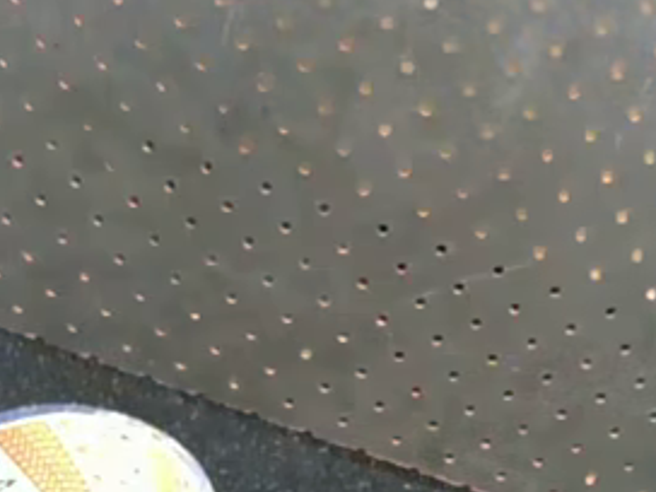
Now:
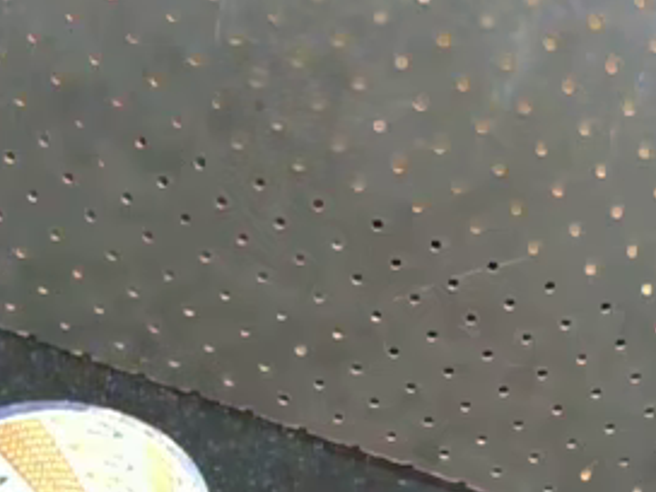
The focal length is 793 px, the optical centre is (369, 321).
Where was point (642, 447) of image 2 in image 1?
[647, 451]
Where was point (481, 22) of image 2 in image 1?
[487, 29]
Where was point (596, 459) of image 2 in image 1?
[601, 463]
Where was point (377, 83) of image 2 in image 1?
[383, 88]
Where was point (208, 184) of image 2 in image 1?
[215, 188]
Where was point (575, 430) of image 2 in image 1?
[579, 434]
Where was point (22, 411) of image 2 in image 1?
[30, 414]
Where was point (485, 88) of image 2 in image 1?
[491, 93]
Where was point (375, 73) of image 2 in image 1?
[381, 78]
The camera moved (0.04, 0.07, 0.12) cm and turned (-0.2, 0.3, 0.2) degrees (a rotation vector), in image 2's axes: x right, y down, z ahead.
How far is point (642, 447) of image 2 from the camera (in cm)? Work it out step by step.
Match in image 1: (647, 451)
Lens distortion: small
With the camera's turn undone = (647, 451) rotated by (0.2, -0.3, -0.2) degrees = (643, 447)
Shift in x = 643 - 642 = 1 px, too small to triangulate
Depth by eye ≈ 35.3 cm
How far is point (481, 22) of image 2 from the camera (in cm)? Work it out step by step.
Match in image 1: (487, 29)
Lens distortion: small
With the camera's turn undone = (487, 29) rotated by (0.2, -0.3, -0.2) degrees = (482, 26)
Shift in y = 26 - 22 = 4 px, too small to triangulate
Depth by eye ≈ 29.7 cm
